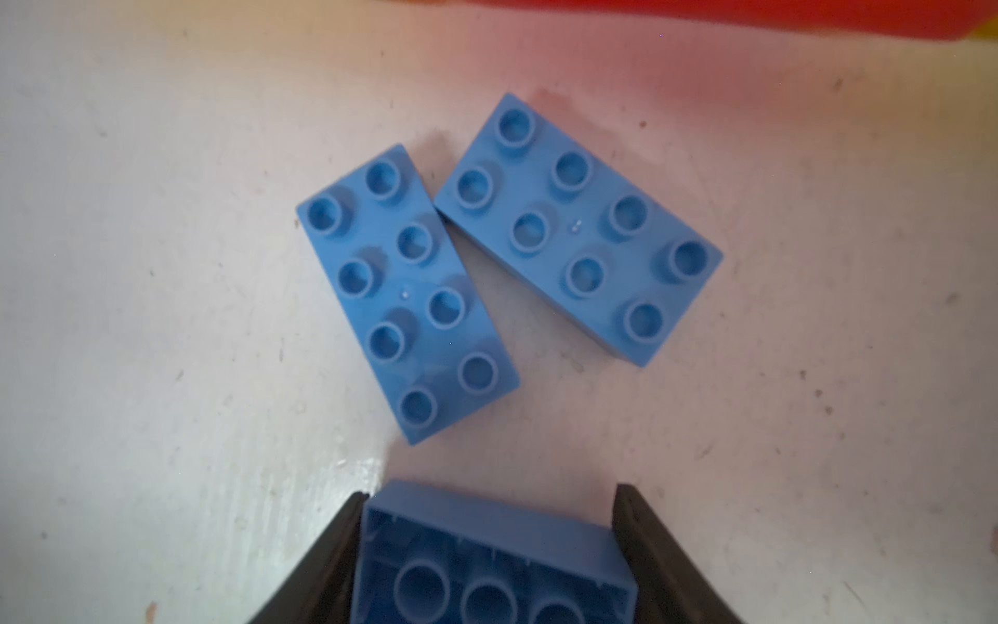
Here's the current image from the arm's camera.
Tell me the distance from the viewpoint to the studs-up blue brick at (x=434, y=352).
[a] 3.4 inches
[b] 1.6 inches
a

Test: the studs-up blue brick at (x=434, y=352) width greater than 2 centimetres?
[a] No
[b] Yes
b

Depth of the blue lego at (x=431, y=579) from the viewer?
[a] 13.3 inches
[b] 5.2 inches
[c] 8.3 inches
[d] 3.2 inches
d

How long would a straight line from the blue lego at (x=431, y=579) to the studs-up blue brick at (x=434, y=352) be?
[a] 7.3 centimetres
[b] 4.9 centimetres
b

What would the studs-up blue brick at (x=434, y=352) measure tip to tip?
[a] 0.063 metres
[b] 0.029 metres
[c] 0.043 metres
a

